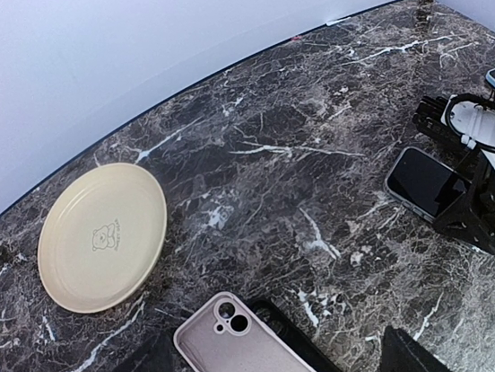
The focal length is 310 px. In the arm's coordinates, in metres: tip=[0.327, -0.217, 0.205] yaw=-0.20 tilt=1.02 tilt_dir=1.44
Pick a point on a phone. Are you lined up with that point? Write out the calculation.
Phone: pixel (420, 181)
Going straight down, the gripper lands at: (299, 363)
Error right in the picture ≈ 0.149 m
Error up in the picture ≈ 0.181 m
Picture right, in the arm's axes = (cos(yaw), sin(yaw)) = (cos(-0.20), sin(-0.20)) = (0.980, -0.199)
Picture up, in the arm's axes = (-sin(yaw), cos(yaw)) = (0.199, 0.980)
Move = error right × picture right + error up × picture up = 0.149 × (0.980, -0.199) + 0.181 × (0.199, 0.980) = (0.182, 0.148) m
New position = tip + move = (0.327, -0.217) + (0.182, 0.148) = (0.509, -0.069) m
Length of the move = √(0.182² + 0.148²) = 0.235 m
Lined up (within 0.02 m)? 0.235 ≥ 0.02, so no
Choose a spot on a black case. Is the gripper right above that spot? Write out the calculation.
Black case: pixel (271, 315)
Going straight down, the gripper lands at: (299, 363)
Error right in the picture ≈ -0.026 m
Error up in the picture ≈ 0.048 m
Picture right, in the arm's axes = (cos(yaw), sin(yaw)) = (cos(-0.20), sin(-0.20)) = (0.980, -0.199)
Picture up, in the arm's axes = (-sin(yaw), cos(yaw)) = (0.199, 0.980)
Move = error right × picture right + error up × picture up = -0.026 × (0.980, -0.199) + 0.048 × (0.199, 0.980) = (-0.016, 0.052) m
New position = tip + move = (0.327, -0.217) + (-0.016, 0.052) = (0.311, -0.165) m
Length of the move = √((-0.016)² + 0.052²) = 0.054 m
Lined up (within 0.02 m)? 0.054 ≥ 0.02, so no
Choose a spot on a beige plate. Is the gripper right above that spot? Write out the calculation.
Beige plate: pixel (103, 231)
Going straight down, the gripper lands at: (299, 363)
Error right in the picture ≈ -0.240 m
Error up in the picture ≈ 0.145 m
Picture right, in the arm's axes = (cos(yaw), sin(yaw)) = (cos(-0.20), sin(-0.20)) = (0.980, -0.199)
Picture up, in the arm's axes = (-sin(yaw), cos(yaw)) = (0.199, 0.980)
Move = error right × picture right + error up × picture up = -0.240 × (0.980, -0.199) + 0.145 × (0.199, 0.980) = (-0.206, 0.190) m
New position = tip + move = (0.327, -0.217) + (-0.206, 0.190) = (0.121, -0.027) m
Length of the move = √((-0.206)² + 0.190²) = 0.280 m
Lined up (within 0.02 m)? 0.280 ≥ 0.02, so no
